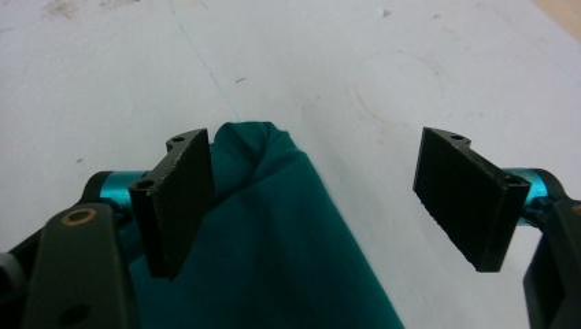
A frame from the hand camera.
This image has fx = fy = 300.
### Looking at this photo, what's the depth of the spot at pixel <511, 166>, in inches? Answer in a sentence.
The depth of the spot at pixel <511, 166> is 6.0 inches.

### Looking at this photo, what's the depth of the spot at pixel <414, 102>, in inches? Answer in a sentence.
The depth of the spot at pixel <414, 102> is 6.5 inches.

### Looking at this photo, what's the depth of the spot at pixel <374, 170>, in inches? Answer in a sentence.
The depth of the spot at pixel <374, 170> is 5.8 inches.

### Looking at this photo, what's the depth of the spot at pixel <106, 232>, in inches? Answer in a sentence.
The depth of the spot at pixel <106, 232> is 2.4 inches.

